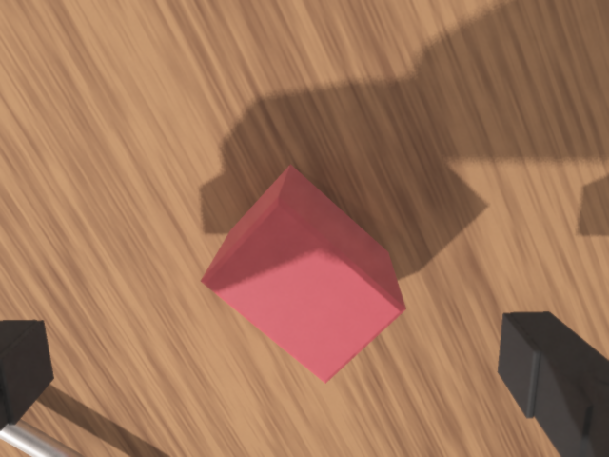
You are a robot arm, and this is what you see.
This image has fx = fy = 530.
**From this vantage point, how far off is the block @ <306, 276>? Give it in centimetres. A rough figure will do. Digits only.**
13

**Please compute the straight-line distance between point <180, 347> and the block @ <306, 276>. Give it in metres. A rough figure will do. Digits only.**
0.08

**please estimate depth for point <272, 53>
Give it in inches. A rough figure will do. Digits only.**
6

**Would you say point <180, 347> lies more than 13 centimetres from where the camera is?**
Yes

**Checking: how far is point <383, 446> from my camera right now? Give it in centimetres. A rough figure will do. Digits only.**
20

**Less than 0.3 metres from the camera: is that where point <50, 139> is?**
Yes

